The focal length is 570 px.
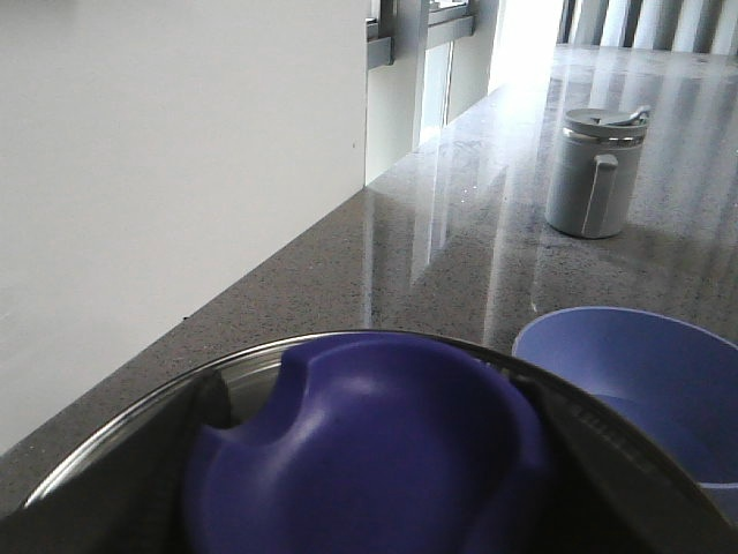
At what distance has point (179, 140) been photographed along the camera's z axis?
0.412 metres

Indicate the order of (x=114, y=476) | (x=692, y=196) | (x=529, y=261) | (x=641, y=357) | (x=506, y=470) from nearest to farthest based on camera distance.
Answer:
(x=114, y=476) → (x=506, y=470) → (x=641, y=357) → (x=529, y=261) → (x=692, y=196)

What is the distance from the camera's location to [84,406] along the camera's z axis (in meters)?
0.371

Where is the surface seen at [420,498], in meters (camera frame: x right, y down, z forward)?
(0.009, 0.041, 0.097)

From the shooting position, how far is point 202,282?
475 millimetres

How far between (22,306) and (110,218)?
2.93 inches

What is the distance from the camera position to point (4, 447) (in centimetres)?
33.7

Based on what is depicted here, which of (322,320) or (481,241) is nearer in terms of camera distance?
(322,320)

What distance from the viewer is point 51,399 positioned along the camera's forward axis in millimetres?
359

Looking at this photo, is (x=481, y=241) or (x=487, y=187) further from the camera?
(x=487, y=187)

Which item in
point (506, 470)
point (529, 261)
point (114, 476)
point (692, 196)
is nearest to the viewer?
point (114, 476)

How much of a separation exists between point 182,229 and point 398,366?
14.06 inches

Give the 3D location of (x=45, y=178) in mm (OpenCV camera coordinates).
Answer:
(-181, -42, 321)

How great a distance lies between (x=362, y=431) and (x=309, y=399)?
1.2 centimetres

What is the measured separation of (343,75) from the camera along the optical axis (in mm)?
626

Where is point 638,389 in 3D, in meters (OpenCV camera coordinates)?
(0.178, 0.090, 0.381)

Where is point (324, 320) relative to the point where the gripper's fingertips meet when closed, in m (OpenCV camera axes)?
(-0.037, 0.022, 0.353)

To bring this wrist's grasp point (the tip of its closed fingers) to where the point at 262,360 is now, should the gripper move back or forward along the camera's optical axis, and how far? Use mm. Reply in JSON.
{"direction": "forward", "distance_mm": 62}

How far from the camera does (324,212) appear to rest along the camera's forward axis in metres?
0.658

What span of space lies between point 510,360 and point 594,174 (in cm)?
44.3

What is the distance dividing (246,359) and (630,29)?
2.292 meters

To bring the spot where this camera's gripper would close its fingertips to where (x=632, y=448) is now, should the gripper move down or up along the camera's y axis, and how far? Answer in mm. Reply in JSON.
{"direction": "down", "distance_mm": 22}

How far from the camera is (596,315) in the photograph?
0.379 meters

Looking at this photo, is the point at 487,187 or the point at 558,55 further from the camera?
the point at 558,55

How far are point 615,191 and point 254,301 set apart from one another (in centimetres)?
38.2

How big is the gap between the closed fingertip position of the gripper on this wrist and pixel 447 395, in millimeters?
18

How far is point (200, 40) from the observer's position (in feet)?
1.349
